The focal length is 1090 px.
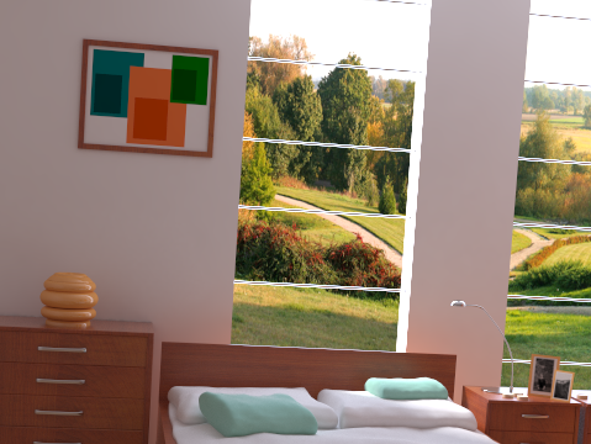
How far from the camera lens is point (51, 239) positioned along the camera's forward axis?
5229mm

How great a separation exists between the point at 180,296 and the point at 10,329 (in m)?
0.88

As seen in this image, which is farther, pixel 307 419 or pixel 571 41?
pixel 571 41

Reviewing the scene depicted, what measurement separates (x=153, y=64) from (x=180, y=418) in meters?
1.76

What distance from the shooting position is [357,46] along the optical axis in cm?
756

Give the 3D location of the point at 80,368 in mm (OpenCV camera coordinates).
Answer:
(-964, 656, 4866)

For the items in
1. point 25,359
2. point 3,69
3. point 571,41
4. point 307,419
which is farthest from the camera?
point 571,41

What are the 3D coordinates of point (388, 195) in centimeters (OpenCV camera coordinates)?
(64, -18, 760)

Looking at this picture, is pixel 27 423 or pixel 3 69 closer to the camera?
pixel 27 423

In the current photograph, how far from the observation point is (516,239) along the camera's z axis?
7585mm

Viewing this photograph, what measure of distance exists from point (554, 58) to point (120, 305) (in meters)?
3.77

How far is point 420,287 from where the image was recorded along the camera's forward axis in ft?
18.1

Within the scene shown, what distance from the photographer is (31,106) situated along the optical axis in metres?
5.20

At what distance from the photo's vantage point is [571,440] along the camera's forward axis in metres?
4.93

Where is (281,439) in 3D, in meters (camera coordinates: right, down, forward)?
(-0.05, 0.85, 4.22)

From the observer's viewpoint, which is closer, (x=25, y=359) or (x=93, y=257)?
(x=25, y=359)

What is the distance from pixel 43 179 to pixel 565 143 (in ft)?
12.6

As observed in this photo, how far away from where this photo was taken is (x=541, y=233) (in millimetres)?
7567

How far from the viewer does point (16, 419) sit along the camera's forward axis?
4.83 meters

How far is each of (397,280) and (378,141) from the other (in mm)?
973

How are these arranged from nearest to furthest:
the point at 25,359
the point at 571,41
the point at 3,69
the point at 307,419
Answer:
the point at 307,419 < the point at 25,359 < the point at 3,69 < the point at 571,41

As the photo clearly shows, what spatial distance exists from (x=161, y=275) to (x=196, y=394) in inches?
33.7

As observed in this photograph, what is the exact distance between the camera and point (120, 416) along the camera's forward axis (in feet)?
16.1
